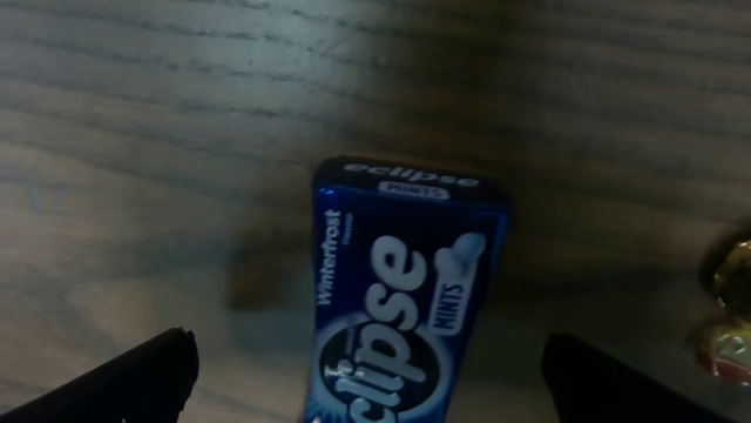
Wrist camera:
Q: To reach the blue mint pack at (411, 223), how far do I go left or right, up or down, forward or back?
A: Move the gripper 7 mm right, 39 mm up and 11 mm back.
